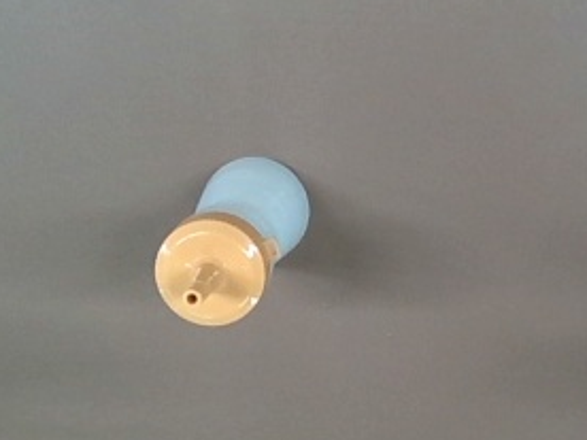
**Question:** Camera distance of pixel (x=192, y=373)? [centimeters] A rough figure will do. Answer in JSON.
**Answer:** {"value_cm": 58}

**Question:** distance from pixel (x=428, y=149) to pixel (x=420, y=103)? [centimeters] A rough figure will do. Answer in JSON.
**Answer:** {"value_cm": 3}

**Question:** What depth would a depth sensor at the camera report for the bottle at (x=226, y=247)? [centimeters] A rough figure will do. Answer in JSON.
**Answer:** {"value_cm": 39}

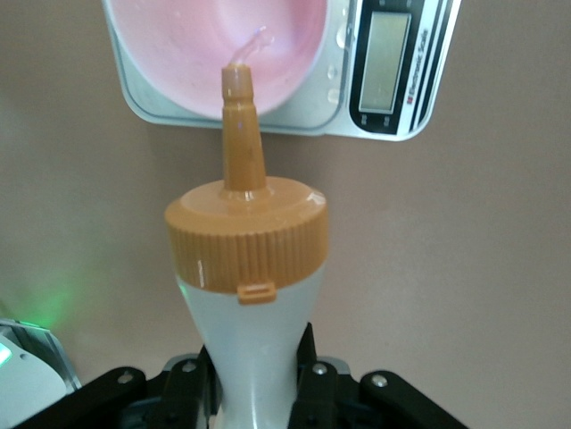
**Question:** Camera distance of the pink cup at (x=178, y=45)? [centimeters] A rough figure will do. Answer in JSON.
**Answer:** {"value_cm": 21}

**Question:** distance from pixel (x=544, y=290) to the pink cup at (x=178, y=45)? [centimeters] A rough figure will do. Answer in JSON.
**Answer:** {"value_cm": 34}

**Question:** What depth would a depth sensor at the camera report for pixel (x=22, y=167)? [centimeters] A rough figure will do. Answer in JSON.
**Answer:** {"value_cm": 32}

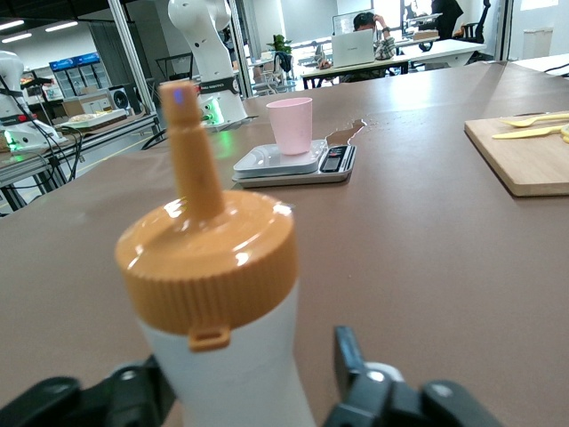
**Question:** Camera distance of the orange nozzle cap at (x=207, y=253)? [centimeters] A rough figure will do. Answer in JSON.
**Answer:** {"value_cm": 9}

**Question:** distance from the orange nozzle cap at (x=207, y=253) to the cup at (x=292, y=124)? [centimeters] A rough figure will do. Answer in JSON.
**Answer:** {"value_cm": 49}

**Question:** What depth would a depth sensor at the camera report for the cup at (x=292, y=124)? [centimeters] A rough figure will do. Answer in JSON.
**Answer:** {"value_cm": 55}

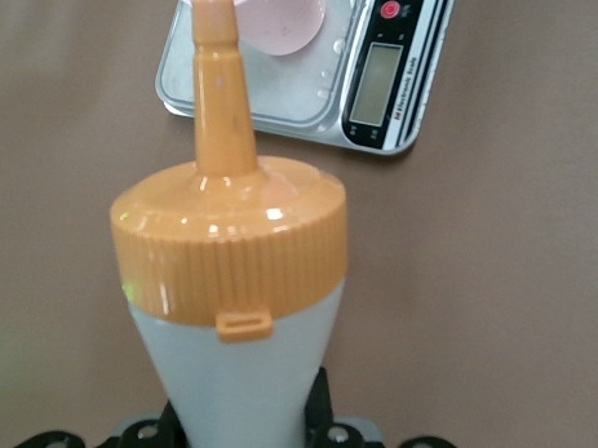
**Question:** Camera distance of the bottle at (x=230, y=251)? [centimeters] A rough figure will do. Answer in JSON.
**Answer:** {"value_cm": 9}

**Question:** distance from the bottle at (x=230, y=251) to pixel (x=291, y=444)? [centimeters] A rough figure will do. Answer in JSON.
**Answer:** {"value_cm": 6}

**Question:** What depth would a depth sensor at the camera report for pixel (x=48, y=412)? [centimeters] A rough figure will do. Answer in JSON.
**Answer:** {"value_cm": 43}

